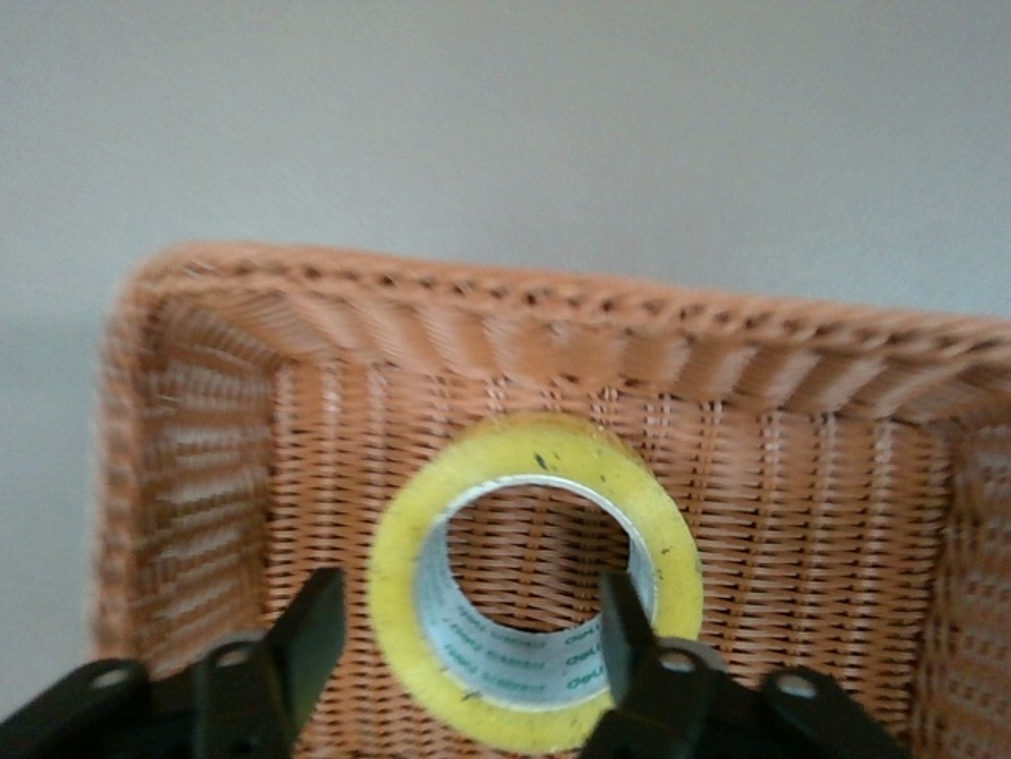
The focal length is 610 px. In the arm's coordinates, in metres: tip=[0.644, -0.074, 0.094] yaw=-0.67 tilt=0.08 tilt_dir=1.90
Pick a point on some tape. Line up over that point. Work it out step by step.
Tape: at (522, 691)
Spot straight below the gripper: (502, 524)
Error right in the picture ≈ 0.011 m
Error up in the picture ≈ -0.050 m
Picture right, in the arm's axes = (cos(yaw), sin(yaw)) = (cos(-0.67), sin(-0.67)) = (0.784, -0.621)
Picture up, in the arm's axes = (-sin(yaw), cos(yaw)) = (0.621, 0.784)
Move = error right × picture right + error up × picture up = 0.011 × (0.784, -0.621) + (-0.050) × (0.621, 0.784) = (-0.022, -0.046) m
New position = tip + move = (0.644, -0.074) + (-0.022, -0.046) = (0.622, -0.120) m
Distance to move = √((-0.022)² + (-0.046)²) = 0.051 m
Already lined up (within 0.02 m)? 0.051 ≥ 0.02, so no
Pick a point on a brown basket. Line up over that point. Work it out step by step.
Brown basket: at (826, 441)
Spot straight below the gripper: (502, 524)
Error right in the picture ≈ 0.132 m
Error up in the picture ≈ 0.035 m
Picture right, in the arm's axes = (cos(yaw), sin(yaw)) = (cos(-0.67), sin(-0.67)) = (0.784, -0.621)
Picture up, in the arm's axes = (-sin(yaw), cos(yaw)) = (0.621, 0.784)
Move = error right × picture right + error up × picture up = 0.132 × (0.784, -0.621) + 0.035 × (0.621, 0.784) = (0.125, -0.055) m
New position = tip + move = (0.644, -0.074) + (0.125, -0.055) = (0.769, -0.129) m
Distance to move = √(0.125² + (-0.055)²) = 0.137 m
Already lined up (within 0.02 m)? 0.137 ≥ 0.02, so no
